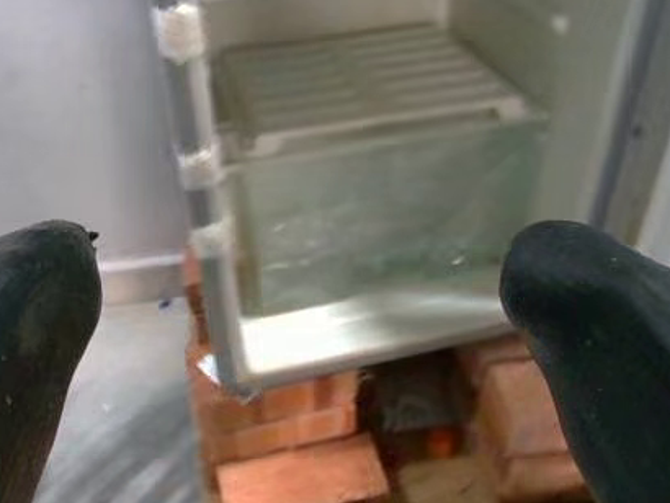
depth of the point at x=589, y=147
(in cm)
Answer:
70.9cm
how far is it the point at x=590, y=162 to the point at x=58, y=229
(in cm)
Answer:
69.0cm
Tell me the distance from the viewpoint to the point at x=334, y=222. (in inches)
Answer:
30.4in
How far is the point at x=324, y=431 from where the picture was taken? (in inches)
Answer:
34.4in
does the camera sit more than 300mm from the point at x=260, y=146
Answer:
yep
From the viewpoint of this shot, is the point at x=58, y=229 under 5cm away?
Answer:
nope
